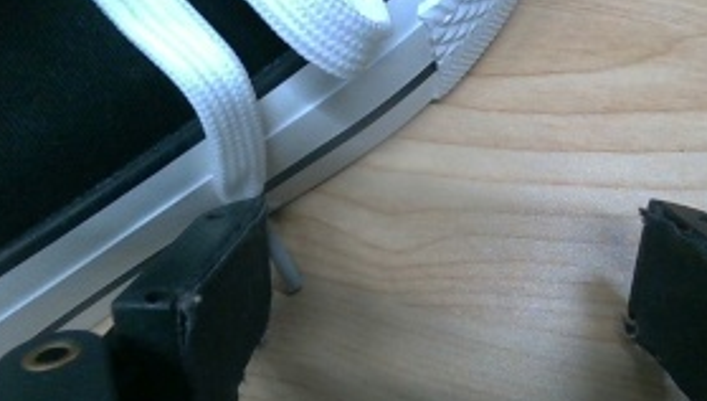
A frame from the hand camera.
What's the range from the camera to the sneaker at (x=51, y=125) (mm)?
84 mm.

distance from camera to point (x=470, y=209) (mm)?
114 mm.

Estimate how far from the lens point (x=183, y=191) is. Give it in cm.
9.5 cm.

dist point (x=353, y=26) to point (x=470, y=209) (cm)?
4.6 cm.

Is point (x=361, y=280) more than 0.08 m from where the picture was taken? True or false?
True.

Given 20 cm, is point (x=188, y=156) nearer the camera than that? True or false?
True.

